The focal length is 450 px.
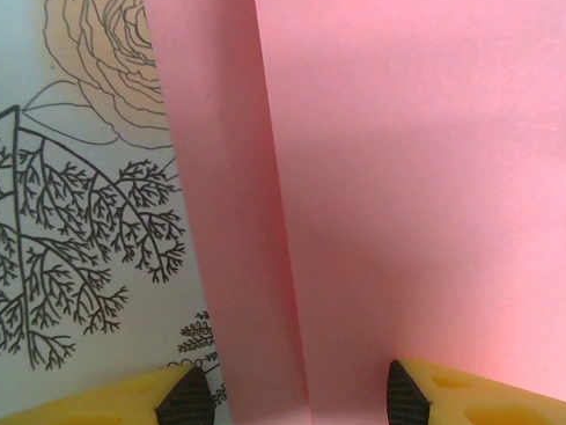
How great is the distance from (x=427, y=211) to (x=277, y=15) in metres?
0.047

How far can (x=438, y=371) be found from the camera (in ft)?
0.267

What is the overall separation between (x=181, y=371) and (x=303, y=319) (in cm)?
2.6

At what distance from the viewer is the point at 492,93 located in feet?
0.286

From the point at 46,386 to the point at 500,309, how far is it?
9.4 centimetres

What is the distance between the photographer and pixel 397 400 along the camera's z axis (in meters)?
0.086

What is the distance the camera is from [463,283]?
9.5 centimetres

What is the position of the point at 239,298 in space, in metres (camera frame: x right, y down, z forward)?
(-0.009, 0.017, 0.090)

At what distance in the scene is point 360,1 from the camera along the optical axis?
0.081 metres

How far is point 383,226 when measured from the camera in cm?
8.9

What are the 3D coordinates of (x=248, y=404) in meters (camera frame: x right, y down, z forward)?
(-0.007, 0.040, 0.094)

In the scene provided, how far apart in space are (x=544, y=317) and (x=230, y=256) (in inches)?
2.78

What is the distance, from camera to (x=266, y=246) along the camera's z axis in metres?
0.088

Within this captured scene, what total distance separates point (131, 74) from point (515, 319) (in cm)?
9.3

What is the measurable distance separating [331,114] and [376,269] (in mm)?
32

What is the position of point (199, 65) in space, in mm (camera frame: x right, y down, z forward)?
(-15, -26, 80)

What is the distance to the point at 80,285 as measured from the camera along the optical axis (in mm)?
84

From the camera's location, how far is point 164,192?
8.4cm
